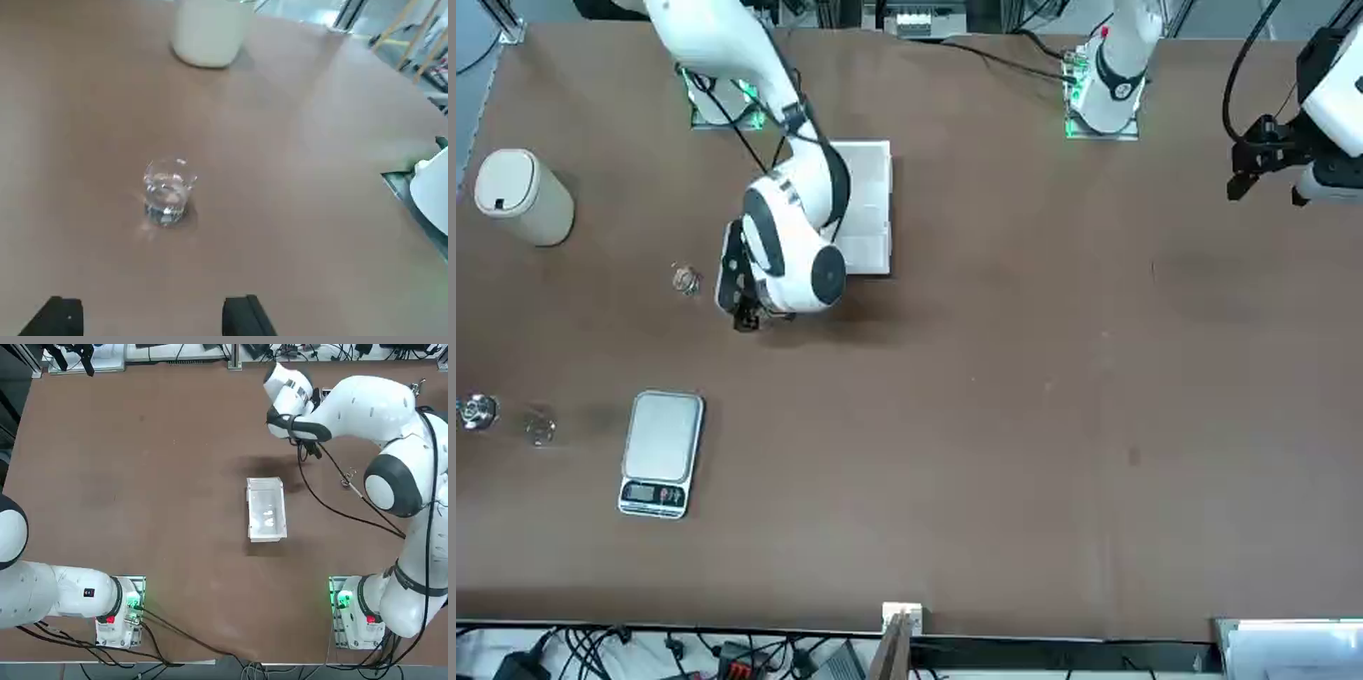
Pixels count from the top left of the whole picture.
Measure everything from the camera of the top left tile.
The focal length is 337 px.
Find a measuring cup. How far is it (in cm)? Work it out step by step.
Pixel: (168, 190)
Endpoints: (142, 183), (189, 197)
Span in pixels = sqrt((189 - 142)^2 + (197 - 183)^2) = 49 px
True span: about 5.5 cm
Depth = focal length * true span / span in pixels = 337 * 5.5 / 49 = 37.8 cm
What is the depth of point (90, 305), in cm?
29.4
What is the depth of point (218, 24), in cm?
55.1
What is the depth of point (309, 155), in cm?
50.6
